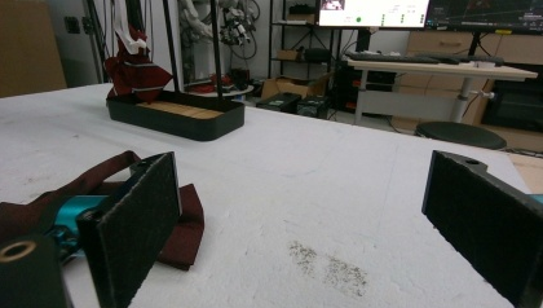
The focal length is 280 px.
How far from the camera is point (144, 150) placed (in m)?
0.324

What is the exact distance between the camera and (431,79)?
2.208 meters

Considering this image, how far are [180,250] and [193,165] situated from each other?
140 millimetres

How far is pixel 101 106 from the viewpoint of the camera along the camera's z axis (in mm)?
487

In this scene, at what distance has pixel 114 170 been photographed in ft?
0.804

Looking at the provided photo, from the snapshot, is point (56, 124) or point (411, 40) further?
point (411, 40)

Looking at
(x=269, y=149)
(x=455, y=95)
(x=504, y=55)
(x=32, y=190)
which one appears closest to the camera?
(x=32, y=190)

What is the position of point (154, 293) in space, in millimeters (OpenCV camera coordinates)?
(-64, 76, 153)

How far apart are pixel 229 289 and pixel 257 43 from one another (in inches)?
138.83

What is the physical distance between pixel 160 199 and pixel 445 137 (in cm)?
118.5

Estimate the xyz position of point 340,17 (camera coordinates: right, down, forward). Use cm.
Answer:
(39.4, -77.7, 159.1)

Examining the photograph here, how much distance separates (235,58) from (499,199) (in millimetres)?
3727

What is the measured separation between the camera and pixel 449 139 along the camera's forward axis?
1.039 m

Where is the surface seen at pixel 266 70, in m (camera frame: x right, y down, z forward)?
(-0.055, -1.026, 3.453)

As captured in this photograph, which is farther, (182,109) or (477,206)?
(182,109)

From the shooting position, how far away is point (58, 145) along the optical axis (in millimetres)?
328

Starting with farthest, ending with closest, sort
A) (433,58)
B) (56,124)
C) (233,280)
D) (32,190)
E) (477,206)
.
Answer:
(433,58) → (56,124) → (32,190) → (233,280) → (477,206)

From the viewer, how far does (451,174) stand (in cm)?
8.4

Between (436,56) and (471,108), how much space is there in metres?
1.026

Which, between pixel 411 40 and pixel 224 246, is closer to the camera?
pixel 224 246

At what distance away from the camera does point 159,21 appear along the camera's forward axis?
1.922 meters

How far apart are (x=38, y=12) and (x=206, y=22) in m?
1.424

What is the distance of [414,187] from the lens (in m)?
0.268
